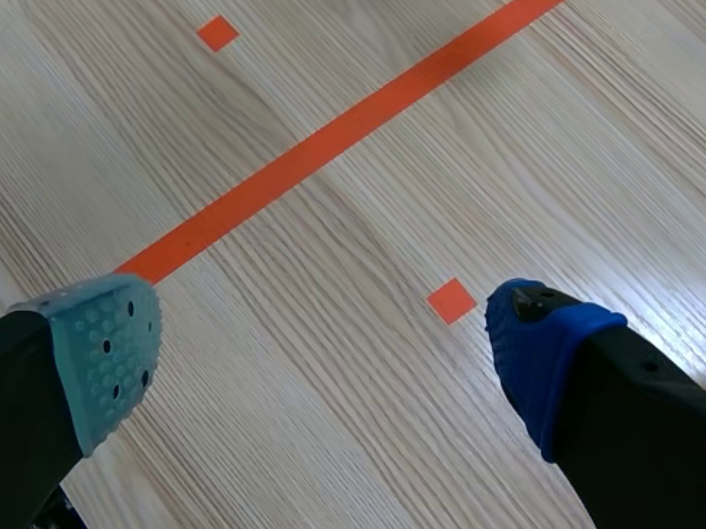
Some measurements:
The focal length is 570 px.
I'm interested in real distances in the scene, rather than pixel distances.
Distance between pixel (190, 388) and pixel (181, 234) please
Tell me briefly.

I get 3 in.

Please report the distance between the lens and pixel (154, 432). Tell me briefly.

It's about 11 in away.

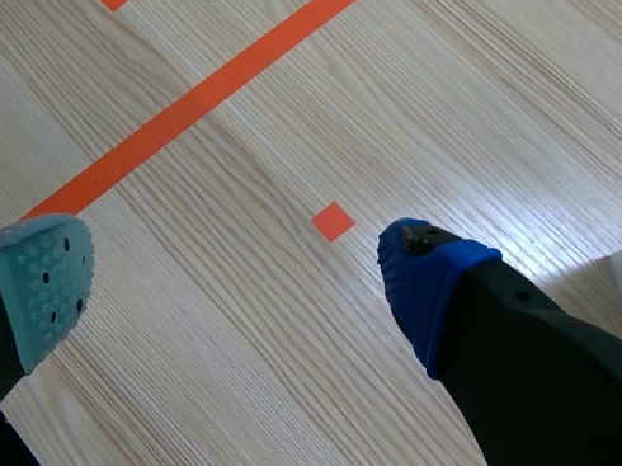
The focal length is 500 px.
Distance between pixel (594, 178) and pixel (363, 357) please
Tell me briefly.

I get 8 in.

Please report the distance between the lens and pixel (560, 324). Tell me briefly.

It's about 3 in away.

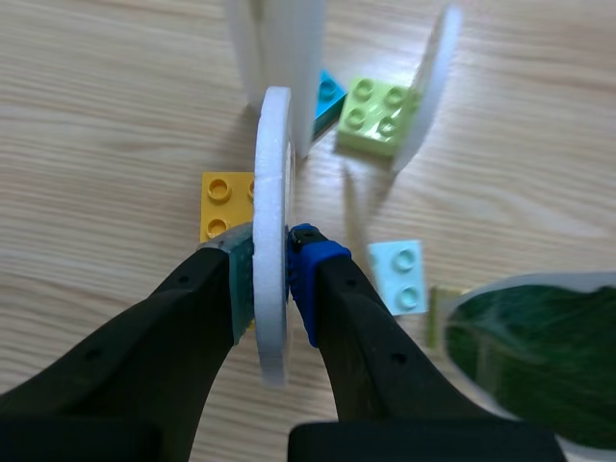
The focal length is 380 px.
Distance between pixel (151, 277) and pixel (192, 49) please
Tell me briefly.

I get 5 in.

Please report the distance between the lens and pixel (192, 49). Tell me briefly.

It's about 9 in away.

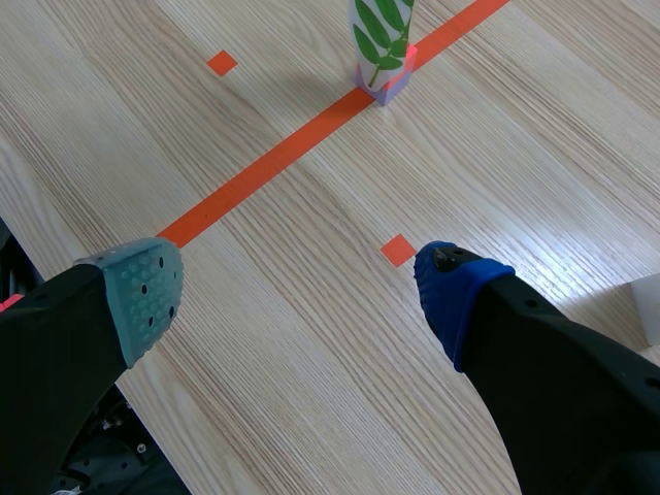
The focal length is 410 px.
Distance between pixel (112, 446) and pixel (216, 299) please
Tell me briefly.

I get 11 in.

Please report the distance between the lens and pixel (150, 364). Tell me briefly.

It's about 11 in away.

